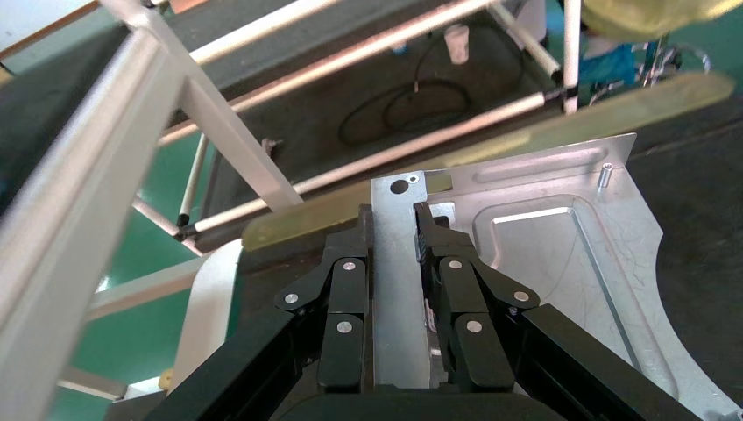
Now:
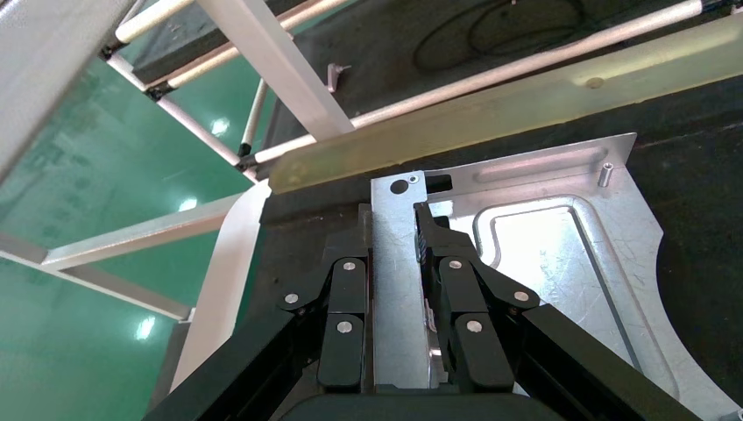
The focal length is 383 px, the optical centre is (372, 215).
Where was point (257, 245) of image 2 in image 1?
[235, 291]
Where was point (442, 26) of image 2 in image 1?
[361, 107]
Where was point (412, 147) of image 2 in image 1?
[349, 210]
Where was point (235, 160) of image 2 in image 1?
[174, 231]
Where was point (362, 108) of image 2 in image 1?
[296, 177]
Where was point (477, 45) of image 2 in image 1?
[391, 122]
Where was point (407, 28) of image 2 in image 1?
[331, 108]
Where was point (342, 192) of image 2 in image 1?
[302, 245]
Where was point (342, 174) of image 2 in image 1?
[300, 232]
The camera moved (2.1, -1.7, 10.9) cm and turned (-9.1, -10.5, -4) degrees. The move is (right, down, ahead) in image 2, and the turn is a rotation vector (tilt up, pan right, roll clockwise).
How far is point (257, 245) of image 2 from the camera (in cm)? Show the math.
In image 1: (235, 291)
Lens distortion: small
Without the rotation = (235, 291) rotated by (9.1, 10.5, 4) degrees = (309, 220)
Shift in x = 309 − 257 = 52 px
Pixels from centre = 309 − 372 = -63 px
Depth = (focal length × move right − pixels from centre × move ahead) / shift = (383 × 2.1 − (-63) × 10.9) / 52 = (804.3 − (-686.7)) / 52 = 1491 / 52 = 28.7 cm
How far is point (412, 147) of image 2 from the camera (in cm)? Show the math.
In image 1: (349, 210)
Lens distortion: small
Without the rotation = (349, 210) rotated by (9.1, 10.5, 4) degrees = (422, 149)
Shift in x = 422 − 412 = 10 px
Pixels from centre = 422 − 372 = 50 px
Depth = (focal length × move right − pixels from centre × move ahead) / shift = (383 × 2.1 − 50 × 10.9) / 10 = (804.3 − 545) / 10 = 259.3 / 10 = 25.9 cm
